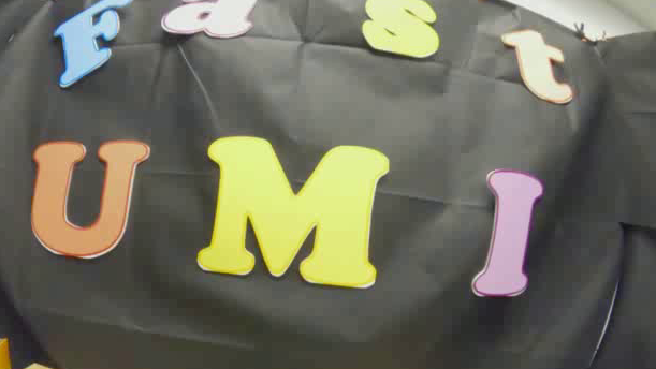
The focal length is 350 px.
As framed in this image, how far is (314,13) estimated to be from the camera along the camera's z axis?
77.4 centimetres

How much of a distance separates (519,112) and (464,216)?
1.225ft

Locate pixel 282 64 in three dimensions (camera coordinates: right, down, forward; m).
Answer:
(-0.088, -0.310, 0.729)

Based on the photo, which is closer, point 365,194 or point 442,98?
point 365,194

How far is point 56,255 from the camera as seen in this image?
1.861 ft

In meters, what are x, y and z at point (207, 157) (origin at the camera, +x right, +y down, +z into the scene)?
(-0.237, -0.070, 0.663)

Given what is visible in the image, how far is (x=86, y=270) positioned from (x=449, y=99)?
91.9 centimetres

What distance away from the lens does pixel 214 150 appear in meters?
0.665

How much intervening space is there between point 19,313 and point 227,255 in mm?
565

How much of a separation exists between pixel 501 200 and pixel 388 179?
0.887 feet

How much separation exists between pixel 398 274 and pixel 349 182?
225 millimetres

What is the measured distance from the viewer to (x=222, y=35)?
2.414ft

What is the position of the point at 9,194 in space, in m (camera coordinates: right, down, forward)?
(-0.742, -0.036, 0.560)

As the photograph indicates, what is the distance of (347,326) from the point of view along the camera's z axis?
62.1 cm

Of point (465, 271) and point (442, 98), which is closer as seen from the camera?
point (465, 271)

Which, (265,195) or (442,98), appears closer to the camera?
(265,195)

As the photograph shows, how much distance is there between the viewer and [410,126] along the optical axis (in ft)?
2.373

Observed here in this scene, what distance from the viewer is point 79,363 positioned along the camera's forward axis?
1.740 feet

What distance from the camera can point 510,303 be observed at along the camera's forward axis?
67.2 centimetres

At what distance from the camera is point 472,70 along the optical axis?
2.594 feet

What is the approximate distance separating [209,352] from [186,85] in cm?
65.9
